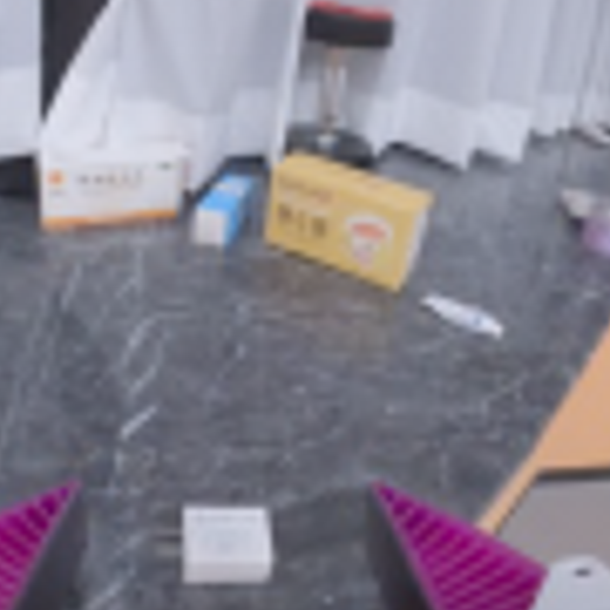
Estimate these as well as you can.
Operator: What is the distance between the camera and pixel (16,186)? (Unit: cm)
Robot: 68.6 centimeters.
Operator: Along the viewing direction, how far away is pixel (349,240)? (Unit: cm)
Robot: 65.4 centimeters.
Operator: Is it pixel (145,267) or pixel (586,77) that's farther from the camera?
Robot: Pixel (586,77).
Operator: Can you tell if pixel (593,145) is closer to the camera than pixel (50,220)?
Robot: No.
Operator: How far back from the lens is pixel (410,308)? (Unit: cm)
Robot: 63.2 centimeters.
